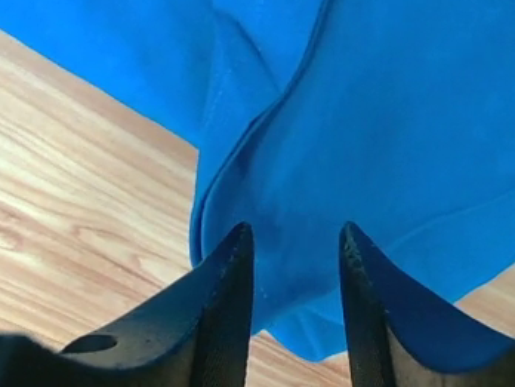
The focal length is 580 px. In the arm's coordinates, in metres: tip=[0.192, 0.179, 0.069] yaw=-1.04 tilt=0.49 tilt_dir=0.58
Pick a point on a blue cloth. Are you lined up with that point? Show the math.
Blue cloth: at (437, 27)
Where the gripper would land: (299, 206)
Offset right in the picture ≈ 0.038 m
Offset up in the picture ≈ 0.051 m
Picture right, in the arm's axes = (cos(yaw), sin(yaw)) = (cos(-1.04), sin(-1.04)) = (0.506, -0.862)
Picture up, in the arm's axes = (-sin(yaw), cos(yaw)) = (0.862, 0.506)
Move = offset right × picture right + offset up × picture up = 0.038 × (0.506, -0.862) + 0.051 × (0.862, 0.506) = (0.063, -0.007) m
Target = tip + move = (0.192, 0.179) + (0.063, -0.007) = (0.255, 0.172) m
Distance to move = √(0.063² + (-0.007)²) = 0.063 m
Lined up (within 0.02 m)? 0.063 ≥ 0.02, so no
